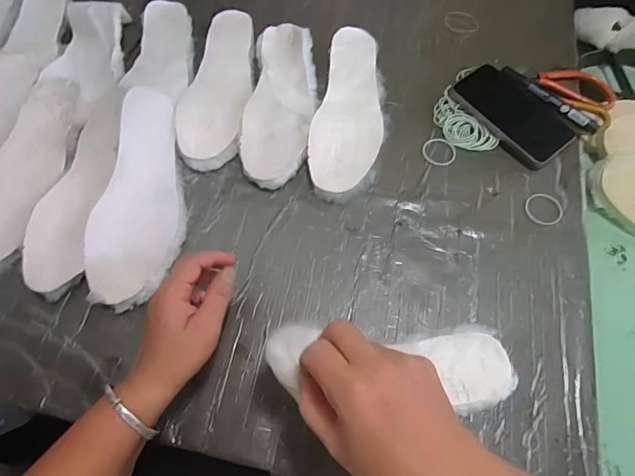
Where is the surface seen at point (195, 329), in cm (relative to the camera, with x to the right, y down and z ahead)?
(-10.2, 7.7, 34.0)

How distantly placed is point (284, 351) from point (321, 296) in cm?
14.5

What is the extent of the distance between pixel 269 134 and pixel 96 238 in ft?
0.778

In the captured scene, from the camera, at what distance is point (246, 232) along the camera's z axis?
1.581ft

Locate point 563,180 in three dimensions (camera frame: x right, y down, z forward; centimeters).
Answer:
(30.3, -7.1, 49.9)

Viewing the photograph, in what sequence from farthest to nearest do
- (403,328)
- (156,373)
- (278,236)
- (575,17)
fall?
(575,17)
(278,236)
(403,328)
(156,373)

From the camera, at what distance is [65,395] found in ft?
1.313

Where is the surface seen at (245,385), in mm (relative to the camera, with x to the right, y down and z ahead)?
(-73, 150, 410)

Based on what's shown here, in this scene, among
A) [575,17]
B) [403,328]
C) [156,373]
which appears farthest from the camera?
[575,17]

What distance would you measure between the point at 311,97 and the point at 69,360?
0.420 metres

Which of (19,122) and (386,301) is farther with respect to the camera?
(19,122)

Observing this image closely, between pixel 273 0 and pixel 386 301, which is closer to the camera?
pixel 386 301

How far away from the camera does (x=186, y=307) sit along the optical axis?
1.126ft

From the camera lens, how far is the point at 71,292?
17.29 inches

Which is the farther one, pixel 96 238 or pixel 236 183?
pixel 236 183

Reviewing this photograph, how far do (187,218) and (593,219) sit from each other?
51.9 centimetres

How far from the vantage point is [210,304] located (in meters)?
0.351

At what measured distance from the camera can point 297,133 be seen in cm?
52.6

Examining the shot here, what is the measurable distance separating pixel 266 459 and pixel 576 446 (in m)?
0.293

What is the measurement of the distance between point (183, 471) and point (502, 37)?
0.737 m

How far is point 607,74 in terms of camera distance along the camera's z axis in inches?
24.96

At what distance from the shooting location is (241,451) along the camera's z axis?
0.385 metres

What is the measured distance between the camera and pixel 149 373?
32.2 cm
